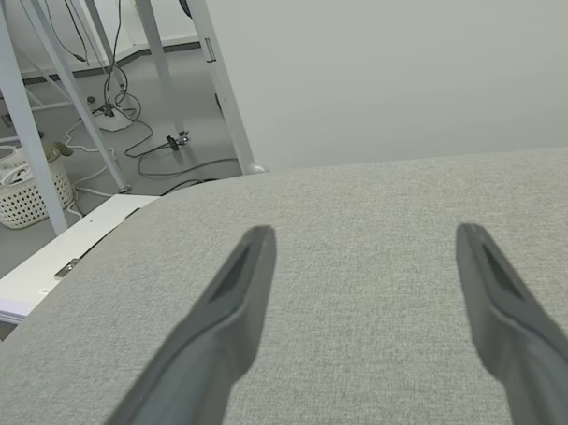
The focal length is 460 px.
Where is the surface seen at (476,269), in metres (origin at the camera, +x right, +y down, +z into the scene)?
(0.038, 0.011, 0.087)

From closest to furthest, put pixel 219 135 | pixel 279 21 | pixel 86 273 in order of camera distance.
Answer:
pixel 86 273
pixel 279 21
pixel 219 135

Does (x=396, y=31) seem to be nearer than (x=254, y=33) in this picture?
Yes

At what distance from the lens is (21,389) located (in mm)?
314

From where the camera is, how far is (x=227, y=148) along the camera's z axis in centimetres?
157.9

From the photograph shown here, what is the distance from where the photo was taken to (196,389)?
69mm

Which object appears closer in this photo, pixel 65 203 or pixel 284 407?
pixel 284 407

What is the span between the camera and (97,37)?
2.543 m

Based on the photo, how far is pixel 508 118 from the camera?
1.969 feet

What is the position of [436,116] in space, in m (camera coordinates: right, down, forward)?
(0.220, -0.140, 0.635)

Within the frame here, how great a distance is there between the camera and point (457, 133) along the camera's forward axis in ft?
2.092

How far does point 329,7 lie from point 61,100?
7.961 ft

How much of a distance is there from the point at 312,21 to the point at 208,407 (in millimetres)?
621

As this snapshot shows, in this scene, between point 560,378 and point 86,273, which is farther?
point 86,273

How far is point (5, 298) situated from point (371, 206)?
0.678 meters

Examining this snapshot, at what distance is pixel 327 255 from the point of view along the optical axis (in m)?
0.330

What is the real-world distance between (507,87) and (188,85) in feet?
6.598

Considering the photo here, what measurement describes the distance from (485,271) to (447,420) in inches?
6.01

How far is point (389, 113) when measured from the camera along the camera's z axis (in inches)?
25.87

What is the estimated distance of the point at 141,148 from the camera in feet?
5.828

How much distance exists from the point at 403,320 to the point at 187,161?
4.559ft

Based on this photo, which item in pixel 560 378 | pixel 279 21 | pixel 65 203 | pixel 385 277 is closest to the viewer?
pixel 560 378

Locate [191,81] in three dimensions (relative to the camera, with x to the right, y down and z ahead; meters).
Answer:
(-0.462, -0.669, 2.393)
